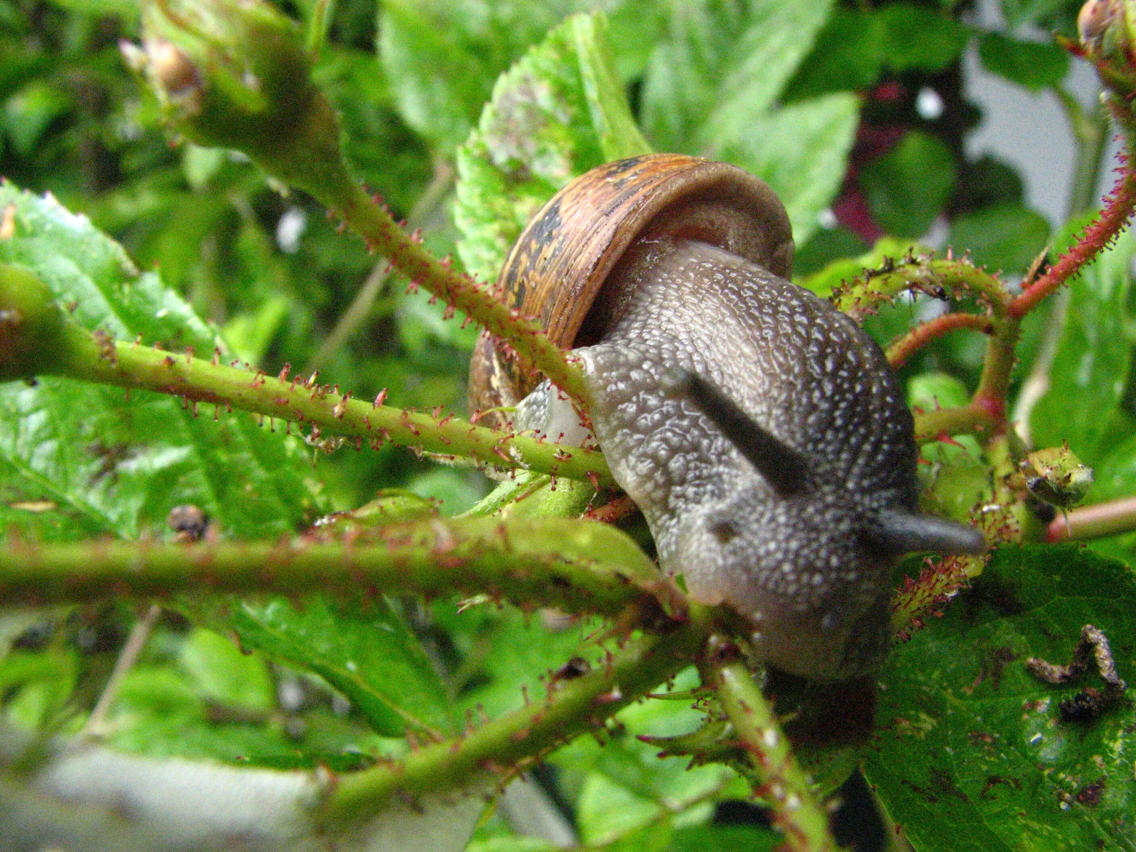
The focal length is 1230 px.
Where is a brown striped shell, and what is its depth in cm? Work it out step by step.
Position in the image: (606, 237)
Opposite edges: (474, 351), (749, 174)
Span in the image = √((749 − 474)² + (351 − 174)²) = 327 px
Actual span ≈ 2.7 cm
Depth = focal length × actual span ÷ span in the image = 1230 × 2.7 ÷ 327 = 10.2 cm
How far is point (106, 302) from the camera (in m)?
0.102
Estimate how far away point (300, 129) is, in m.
0.066
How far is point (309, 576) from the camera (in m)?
0.061
